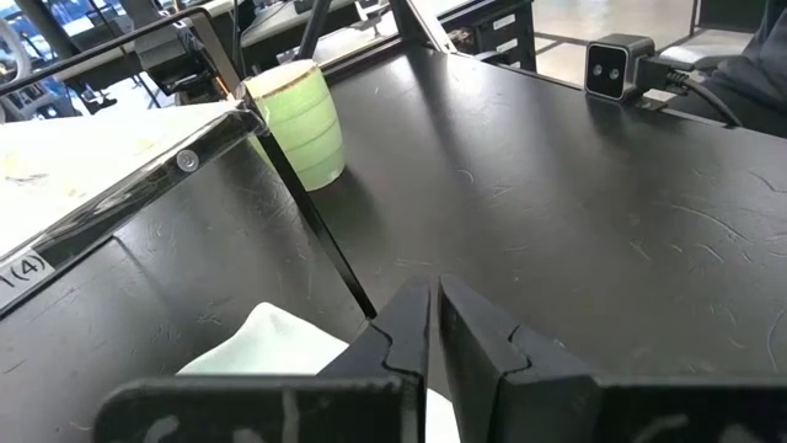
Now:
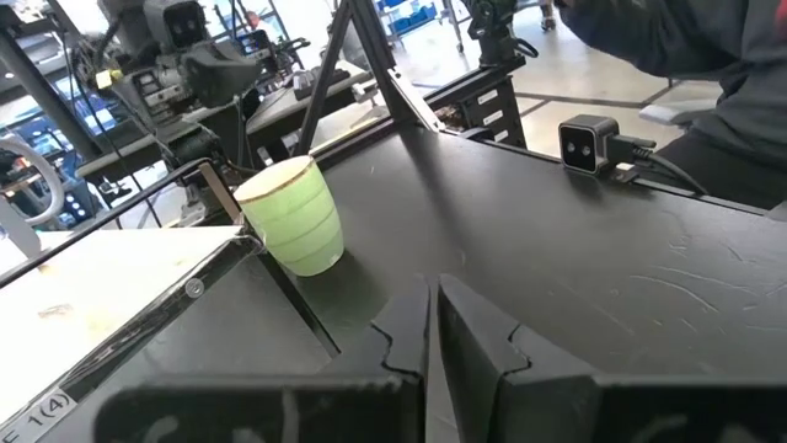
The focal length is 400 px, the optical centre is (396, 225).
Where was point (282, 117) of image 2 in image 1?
[279, 31]
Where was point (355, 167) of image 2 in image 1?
[359, 87]
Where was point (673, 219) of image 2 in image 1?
[702, 149]
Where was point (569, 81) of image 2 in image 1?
[586, 22]
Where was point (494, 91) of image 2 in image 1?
[512, 16]
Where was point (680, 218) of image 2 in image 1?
[710, 148]
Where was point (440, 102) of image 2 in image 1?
[453, 23]
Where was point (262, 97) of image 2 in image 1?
[258, 10]
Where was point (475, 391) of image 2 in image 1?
on the gripper
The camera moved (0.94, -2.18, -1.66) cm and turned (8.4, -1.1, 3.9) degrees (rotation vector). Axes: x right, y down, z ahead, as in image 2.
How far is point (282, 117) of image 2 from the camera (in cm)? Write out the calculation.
Same point in image 1: (279, 31)
Lens distortion: small
Without the rotation = (279, 31) rotated by (-8.4, 1.1, -3.9) degrees = (283, 107)
Parallax in y = 107 - 117 = -10 px
Pixels from centre = 107 - 225 = -118 px
Depth = (focal length * move down - pixels from centre * move ahead) / parallax = (400 * (-2.18) - (-118) * (-1.66)) / (-10) = (-872 - 195.88) / (-10) = -1067.88 / (-10) = 106.8 cm
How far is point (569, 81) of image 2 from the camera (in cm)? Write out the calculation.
Same point in image 1: (586, 22)
Lens distortion: small
Without the rotation = (586, 22) rotated by (-8.4, 1.1, -3.9) degrees = (572, 78)
Parallax in x = 572 - 569 = 3 px, too small to triangulate
Estimated depth ≈ 313.1 cm
